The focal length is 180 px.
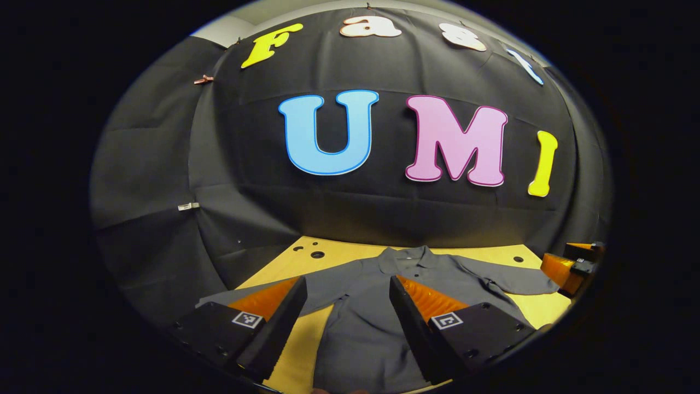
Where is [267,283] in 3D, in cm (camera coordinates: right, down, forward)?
(-25.1, 28.4, 43.5)

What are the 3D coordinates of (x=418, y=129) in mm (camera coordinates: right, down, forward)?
(203, -243, 454)

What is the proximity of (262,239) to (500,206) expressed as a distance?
1.011 metres

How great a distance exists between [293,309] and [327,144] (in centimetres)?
52.5

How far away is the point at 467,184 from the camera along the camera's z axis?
479 mm

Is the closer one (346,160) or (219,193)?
(346,160)

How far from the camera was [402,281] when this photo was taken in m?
0.136

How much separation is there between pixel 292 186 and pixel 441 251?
2.082 ft

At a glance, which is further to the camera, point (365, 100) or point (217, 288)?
point (217, 288)

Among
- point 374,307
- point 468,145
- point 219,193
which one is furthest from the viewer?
point 219,193

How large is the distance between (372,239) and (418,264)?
8.32 inches

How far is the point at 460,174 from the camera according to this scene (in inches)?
18.53

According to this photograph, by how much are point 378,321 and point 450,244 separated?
0.462 metres

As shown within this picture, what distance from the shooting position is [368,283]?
0.451 metres

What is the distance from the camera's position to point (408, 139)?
18.77 inches

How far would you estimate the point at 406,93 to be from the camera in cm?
42.1

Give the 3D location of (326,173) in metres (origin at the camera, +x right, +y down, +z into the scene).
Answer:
(-0.076, -0.103, 0.569)

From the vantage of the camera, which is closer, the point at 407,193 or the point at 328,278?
the point at 328,278

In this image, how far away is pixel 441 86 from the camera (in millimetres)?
381

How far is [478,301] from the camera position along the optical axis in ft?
0.885

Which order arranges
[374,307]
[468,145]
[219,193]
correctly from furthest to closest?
[219,193], [468,145], [374,307]

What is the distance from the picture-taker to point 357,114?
47.6cm

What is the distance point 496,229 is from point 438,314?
66.1cm
